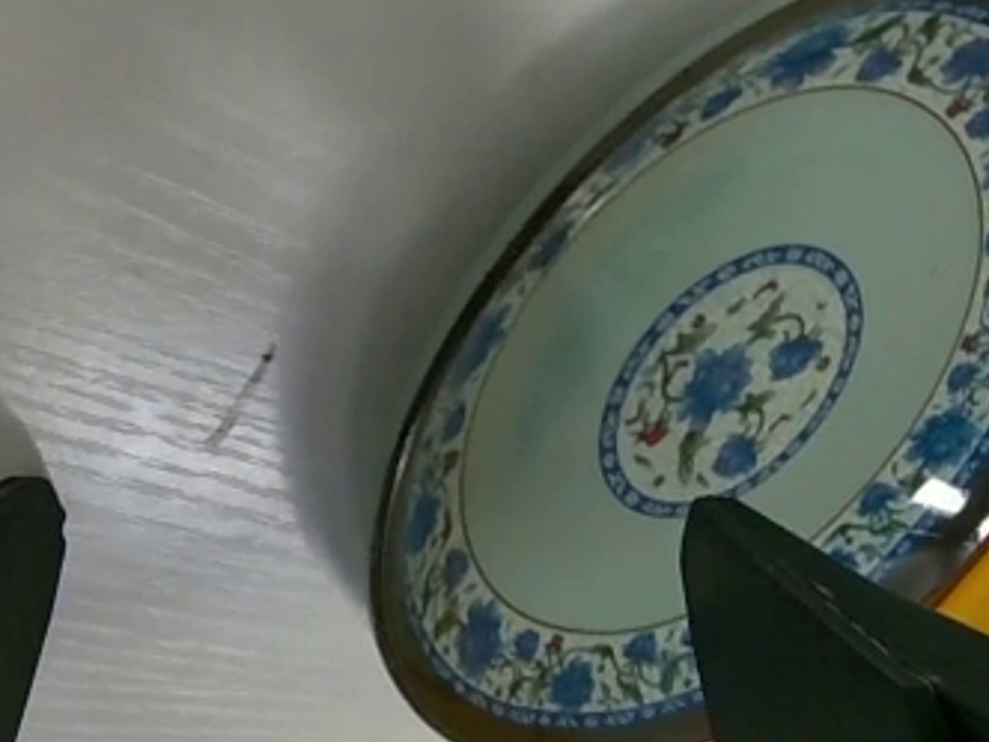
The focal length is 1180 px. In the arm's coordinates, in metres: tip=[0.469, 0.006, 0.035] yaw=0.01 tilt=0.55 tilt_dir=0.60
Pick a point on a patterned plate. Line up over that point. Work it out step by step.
Patterned plate: at (823, 293)
Where the gripper would land: (307, 433)
Offset right in the image: about 0.090 m
Offset up in the image: about 0.002 m
Image right, in the arm's axes = (cos(yaw), sin(yaw)) = (cos(0.01), sin(0.01)) = (1.000, 0.010)
Image up, in the arm's axes = (-sin(yaw), cos(yaw)) = (-0.010, 1.000)
Move = offset right * image right + offset up * image up = 0.090 * (1.000, 0.010) + 0.002 * (-0.010, 1.000) = (0.090, 0.003) m
Goal = tip + move = (0.469, 0.006) + (0.090, 0.003) = (0.559, 0.009) m
Length of the move = sqrt(0.090^2 + 0.003^2) = 0.090 m
Lined up to begin with (within 0.02 m)? 0.090 >= 0.02, so no
